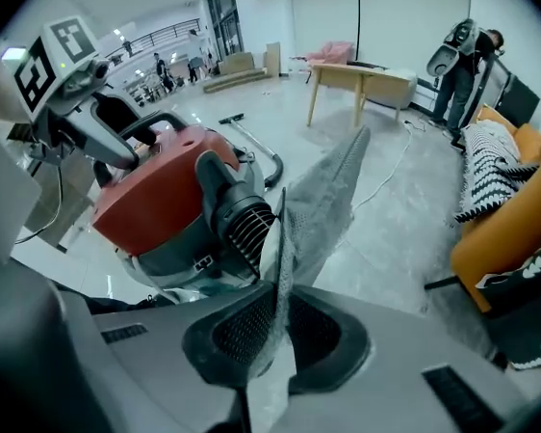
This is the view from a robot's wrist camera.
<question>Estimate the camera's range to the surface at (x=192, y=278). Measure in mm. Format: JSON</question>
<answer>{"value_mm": 164}</answer>
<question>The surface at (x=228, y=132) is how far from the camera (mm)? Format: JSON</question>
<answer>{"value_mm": 1148}</answer>
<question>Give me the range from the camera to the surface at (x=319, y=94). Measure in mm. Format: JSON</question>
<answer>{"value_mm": 1603}</answer>
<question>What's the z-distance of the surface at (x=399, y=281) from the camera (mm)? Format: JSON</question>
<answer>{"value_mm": 373}</answer>
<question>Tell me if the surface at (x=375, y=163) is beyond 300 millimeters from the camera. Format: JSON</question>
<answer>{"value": true}</answer>
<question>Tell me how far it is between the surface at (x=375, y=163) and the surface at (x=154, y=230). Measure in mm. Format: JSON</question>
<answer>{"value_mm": 978}</answer>
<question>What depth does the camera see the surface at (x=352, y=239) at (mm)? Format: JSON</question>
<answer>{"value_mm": 488}</answer>
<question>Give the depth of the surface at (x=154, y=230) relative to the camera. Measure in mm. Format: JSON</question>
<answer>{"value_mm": 125}</answer>
